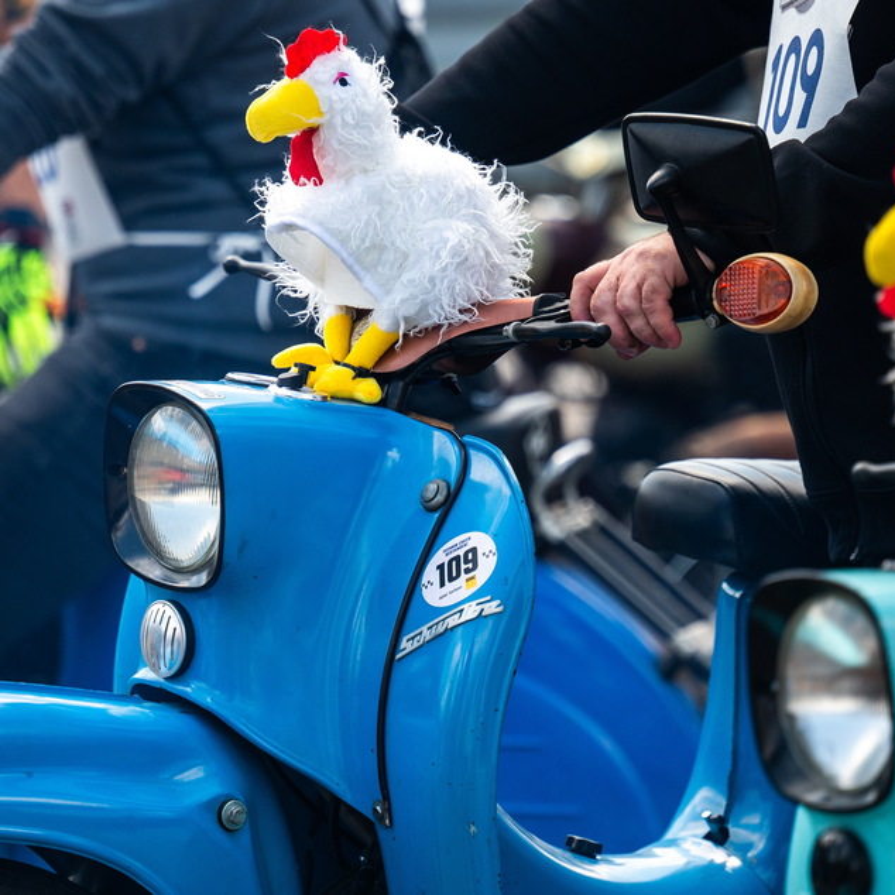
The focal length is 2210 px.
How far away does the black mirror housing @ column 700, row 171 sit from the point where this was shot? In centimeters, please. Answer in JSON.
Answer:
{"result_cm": 165.6}
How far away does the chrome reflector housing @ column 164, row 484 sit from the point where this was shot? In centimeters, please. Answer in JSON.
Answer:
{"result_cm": 181.5}
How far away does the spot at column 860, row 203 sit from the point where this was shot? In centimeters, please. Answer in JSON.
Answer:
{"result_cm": 175.9}
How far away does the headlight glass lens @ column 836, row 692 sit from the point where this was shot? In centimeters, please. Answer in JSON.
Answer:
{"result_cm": 144.6}
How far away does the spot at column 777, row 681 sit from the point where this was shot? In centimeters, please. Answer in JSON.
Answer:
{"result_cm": 147.4}
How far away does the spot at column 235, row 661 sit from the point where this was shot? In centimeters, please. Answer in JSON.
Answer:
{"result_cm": 179.0}
